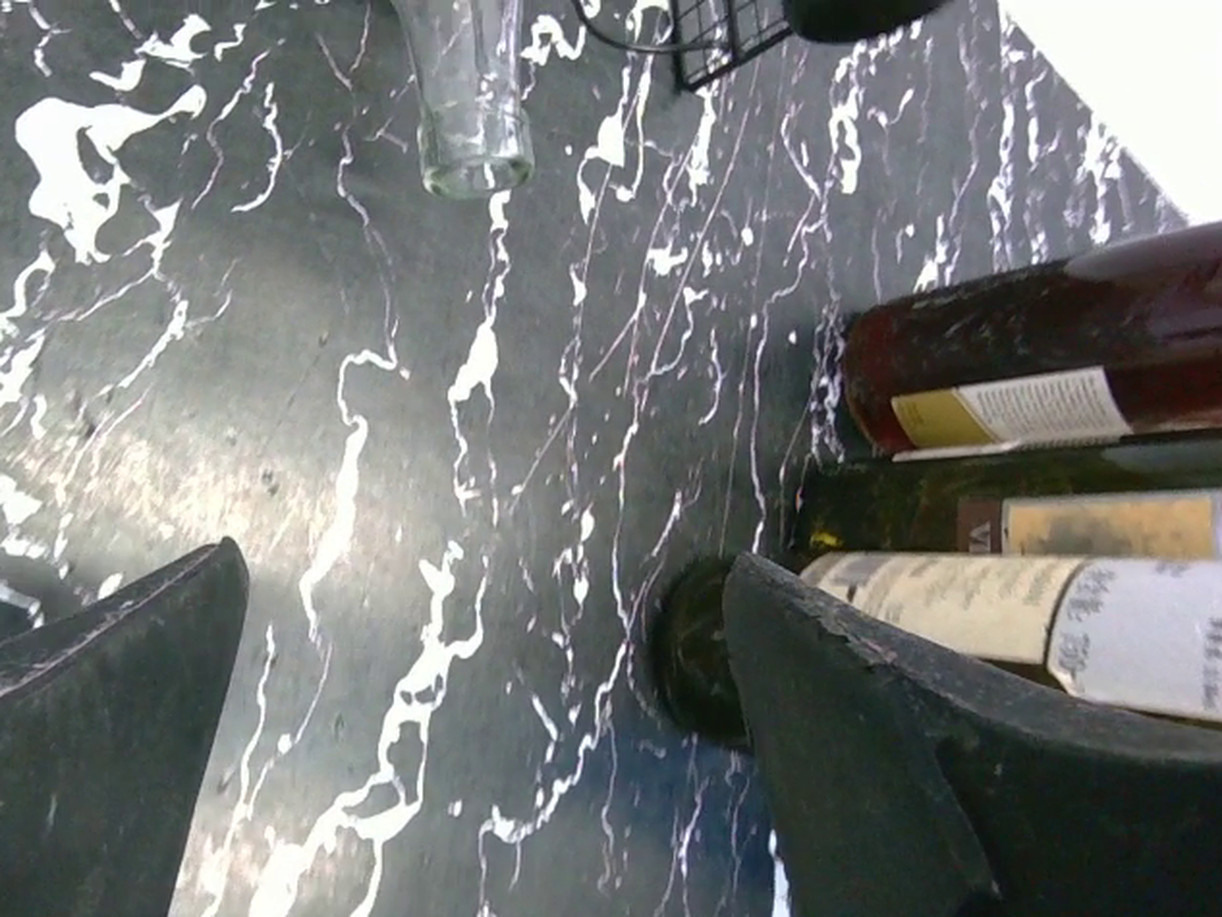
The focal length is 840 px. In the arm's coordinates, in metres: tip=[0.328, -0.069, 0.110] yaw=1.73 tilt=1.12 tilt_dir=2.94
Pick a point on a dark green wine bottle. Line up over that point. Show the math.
Dark green wine bottle: pixel (1201, 493)
Spot straight below the gripper: (276, 572)
Offset right in the image ≈ 0.220 m
Offset up in the image ≈ 0.022 m
Image right, in the arm's axes = (cos(yaw), sin(yaw)) = (cos(1.73), sin(1.73)) = (-0.159, 0.987)
Image up, in the arm's axes = (-sin(yaw), cos(yaw)) = (-0.987, -0.159)
Move = offset right * image right + offset up * image up = 0.220 * (-0.159, 0.987) + 0.022 * (-0.987, -0.159) = (-0.057, 0.214) m
Goal = tip + move = (0.328, -0.069) + (-0.057, 0.214) = (0.271, 0.145) m
Distance to move = sqrt((-0.057)^2 + 0.214^2) = 0.221 m
Lined up to begin with (within 0.02 m)? 0.221 >= 0.02, so no
